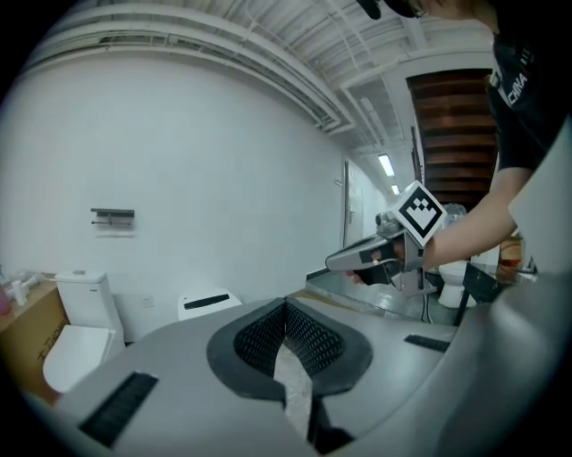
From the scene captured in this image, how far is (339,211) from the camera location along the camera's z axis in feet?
7.208

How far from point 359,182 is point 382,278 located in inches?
123.65

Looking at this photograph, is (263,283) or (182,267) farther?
(263,283)

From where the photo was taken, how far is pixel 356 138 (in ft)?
6.994

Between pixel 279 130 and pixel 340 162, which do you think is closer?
pixel 279 130

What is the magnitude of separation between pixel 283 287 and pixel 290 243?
20.37 inches

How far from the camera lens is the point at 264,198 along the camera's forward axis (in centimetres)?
126.3

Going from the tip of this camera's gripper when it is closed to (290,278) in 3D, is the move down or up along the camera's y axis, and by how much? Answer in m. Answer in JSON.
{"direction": "down", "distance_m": 0.529}

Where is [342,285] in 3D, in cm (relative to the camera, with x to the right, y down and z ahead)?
(75.1, 73.2, 162.2)

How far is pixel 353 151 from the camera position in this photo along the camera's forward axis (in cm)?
245.6

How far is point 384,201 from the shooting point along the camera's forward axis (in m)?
4.798

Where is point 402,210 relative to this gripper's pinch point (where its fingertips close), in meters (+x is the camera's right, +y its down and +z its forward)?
(0.151, -0.080, 0.039)

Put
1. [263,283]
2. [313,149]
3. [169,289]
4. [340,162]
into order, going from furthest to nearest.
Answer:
[340,162]
[313,149]
[263,283]
[169,289]

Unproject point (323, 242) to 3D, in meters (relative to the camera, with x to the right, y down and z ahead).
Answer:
(0.565, 0.189, 1.930)

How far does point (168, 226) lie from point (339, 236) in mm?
2275

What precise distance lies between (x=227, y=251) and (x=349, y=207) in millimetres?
2184

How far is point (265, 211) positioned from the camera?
1276 mm

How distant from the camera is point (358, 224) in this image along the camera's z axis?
2705 millimetres

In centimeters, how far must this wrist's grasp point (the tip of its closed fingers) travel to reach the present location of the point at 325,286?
168.6

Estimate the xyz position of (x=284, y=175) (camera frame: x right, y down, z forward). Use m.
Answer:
(-0.007, -0.587, 1.405)

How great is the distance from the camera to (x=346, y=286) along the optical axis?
1.574 metres

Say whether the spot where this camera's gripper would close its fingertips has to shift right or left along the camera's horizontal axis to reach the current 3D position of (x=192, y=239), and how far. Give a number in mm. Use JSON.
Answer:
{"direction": "left", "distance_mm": 686}

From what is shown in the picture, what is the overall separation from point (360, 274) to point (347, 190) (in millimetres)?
2408

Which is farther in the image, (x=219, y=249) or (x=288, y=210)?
(x=288, y=210)

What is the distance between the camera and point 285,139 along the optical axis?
1.394 m

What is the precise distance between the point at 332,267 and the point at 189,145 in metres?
1.220

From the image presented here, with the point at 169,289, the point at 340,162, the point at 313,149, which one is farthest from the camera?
the point at 340,162
